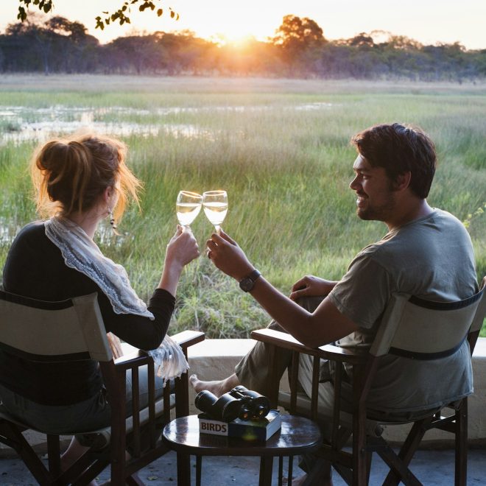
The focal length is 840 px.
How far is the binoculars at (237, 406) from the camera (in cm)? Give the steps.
Edges: (196, 407), (268, 401)
Real span ≈ 17.8 cm
Apparent span = √((268 − 196)² + (407 − 401)²) = 72 px
Depth = focal length × real span ÷ apparent span = 840 × 17.8 ÷ 72 = 207.7 cm
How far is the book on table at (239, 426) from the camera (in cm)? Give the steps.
Edges: (199, 429), (281, 425)
Real span ≈ 19.8 cm
Apparent span = √((281 − 199)² + (429 − 425)²) = 82 px
Depth = focal length × real span ÷ apparent span = 840 × 19.8 ÷ 82 = 202.8 cm
